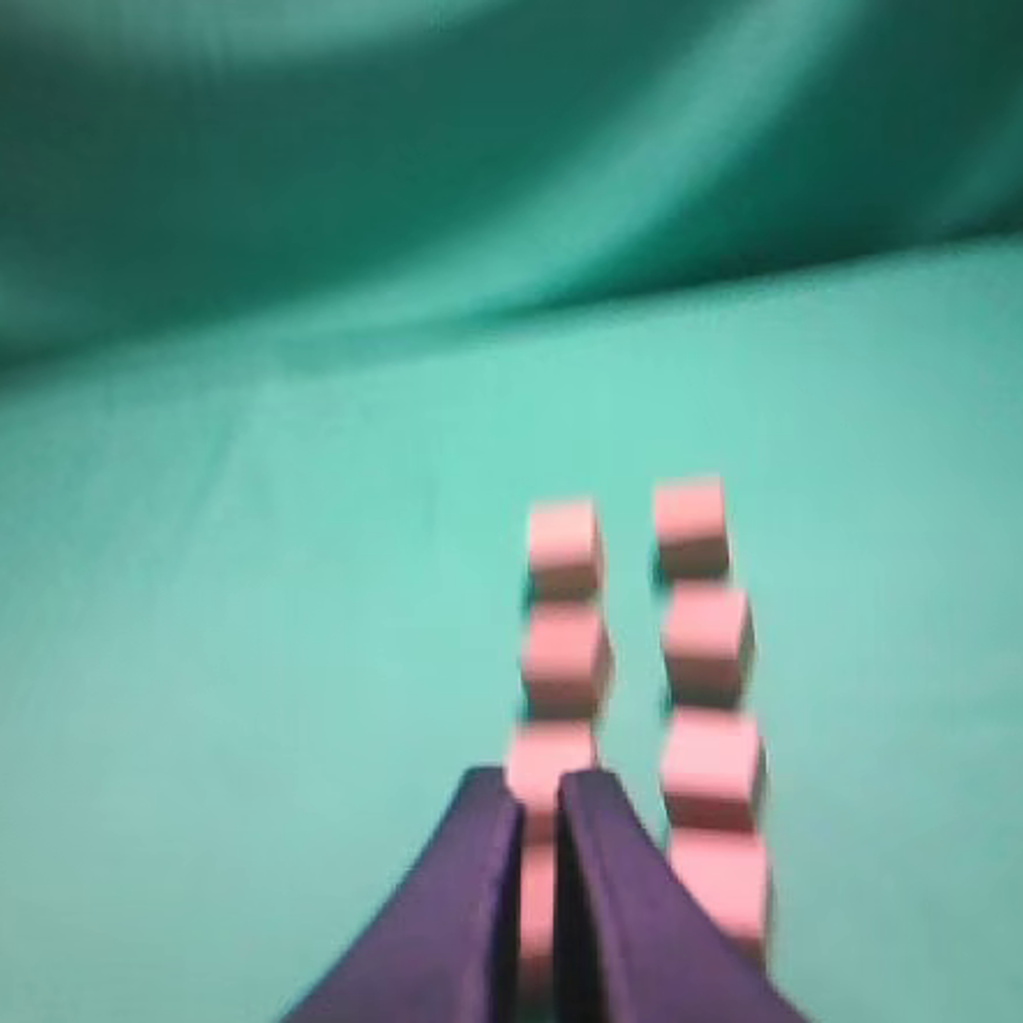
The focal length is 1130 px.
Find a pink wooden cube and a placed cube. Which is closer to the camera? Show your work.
Pink wooden cube: at (686, 505), depth ≈ 49.9 cm
Placed cube: at (711, 769), depth ≈ 38.7 cm
Compare the depths: 38.7 < 49.9
Closer to the camera: placed cube
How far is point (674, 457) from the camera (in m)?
0.578
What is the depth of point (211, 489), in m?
0.648
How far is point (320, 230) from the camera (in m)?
0.715
